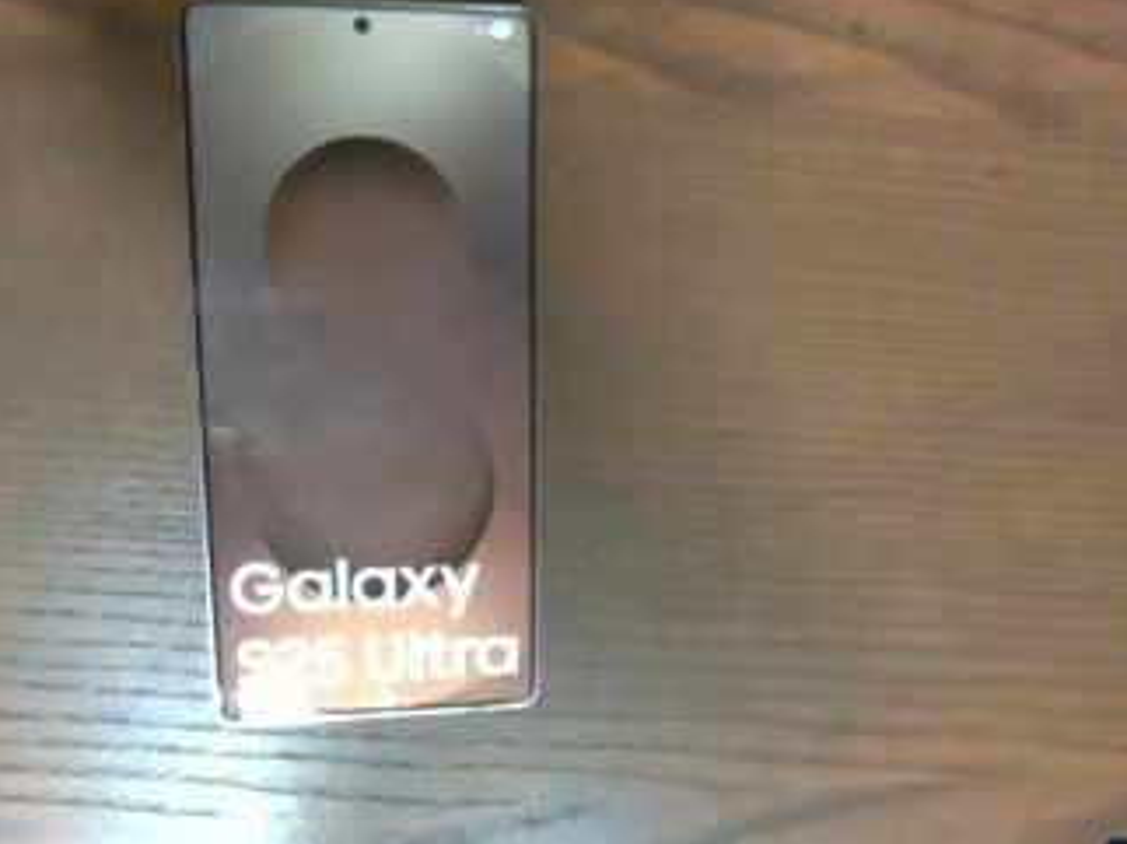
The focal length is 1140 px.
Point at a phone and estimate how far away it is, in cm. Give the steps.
Position in the image: (358, 96)
Opposite edges: (196, 359), (532, 357)
Apparent size = √((532 - 196)² + (359 - 357)²) = 336 px
Real size ≈ 7.6 cm
Distance = focal length × real size / apparent size = 1140 × 7.6 / 336 = 25.8 cm
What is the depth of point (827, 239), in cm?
28.8
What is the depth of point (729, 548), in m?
0.30
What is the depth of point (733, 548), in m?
0.30
